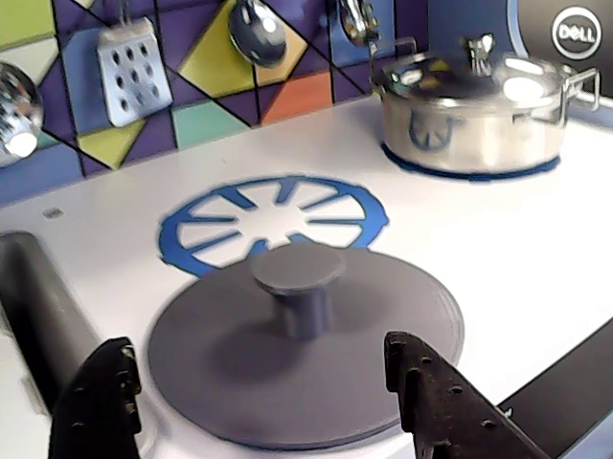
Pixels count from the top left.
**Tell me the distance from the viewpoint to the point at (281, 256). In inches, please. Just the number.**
7.4

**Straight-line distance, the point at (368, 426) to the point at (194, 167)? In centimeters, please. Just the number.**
21.4

